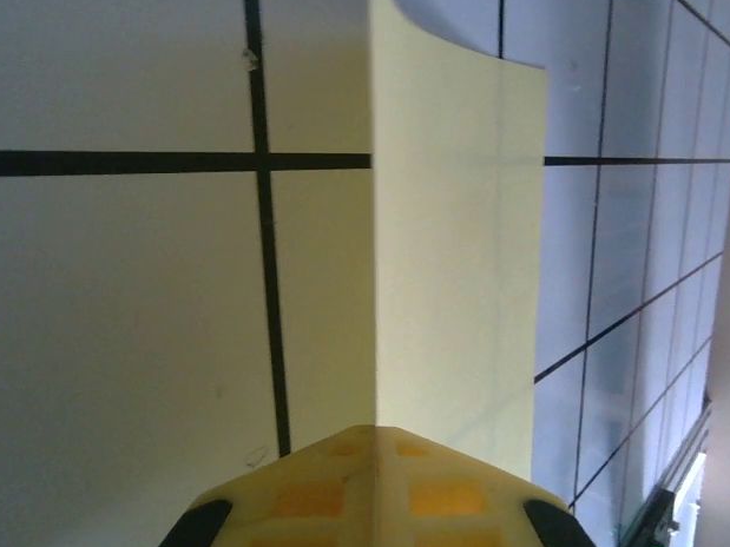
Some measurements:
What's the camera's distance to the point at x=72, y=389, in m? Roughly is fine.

0.08 m

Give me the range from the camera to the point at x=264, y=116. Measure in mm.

103 mm

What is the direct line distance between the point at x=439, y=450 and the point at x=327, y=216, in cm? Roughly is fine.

6 cm

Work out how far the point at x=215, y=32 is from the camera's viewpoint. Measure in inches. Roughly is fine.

4 in

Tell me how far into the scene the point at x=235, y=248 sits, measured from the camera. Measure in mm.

103 mm

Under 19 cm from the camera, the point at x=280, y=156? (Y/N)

Y

